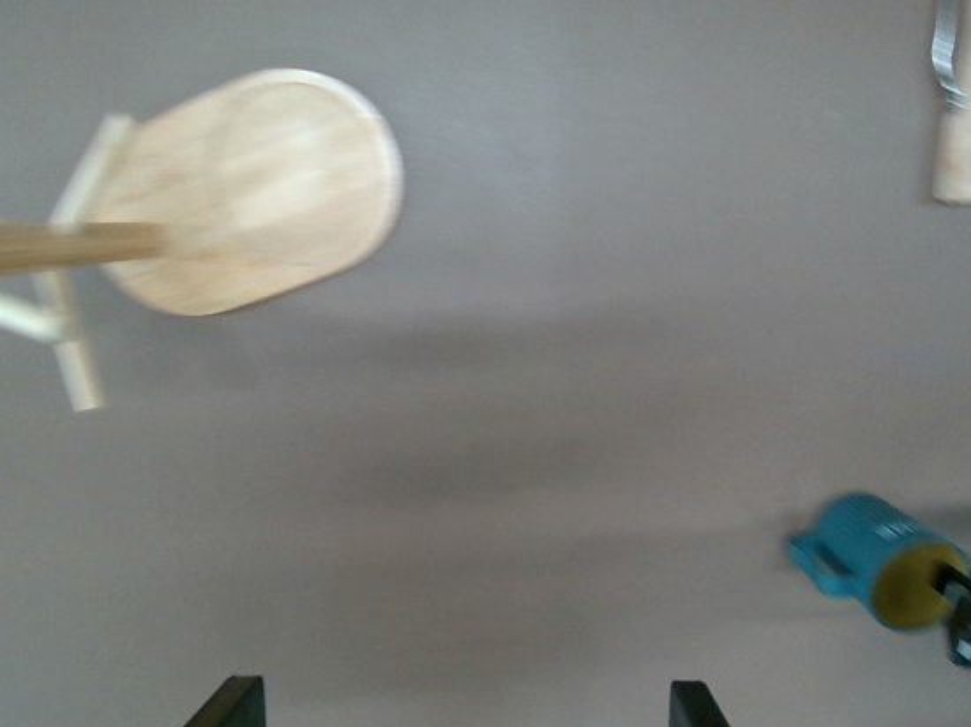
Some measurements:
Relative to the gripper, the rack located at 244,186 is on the left.
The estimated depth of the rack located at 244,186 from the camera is 46.9 centimetres.
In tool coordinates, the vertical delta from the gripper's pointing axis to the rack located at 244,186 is 20.4 centimetres up.
